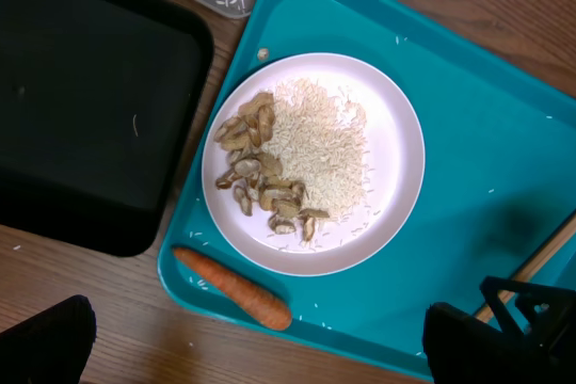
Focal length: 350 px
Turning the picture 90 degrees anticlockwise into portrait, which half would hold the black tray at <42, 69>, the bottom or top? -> bottom
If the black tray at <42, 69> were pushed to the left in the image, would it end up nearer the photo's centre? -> no
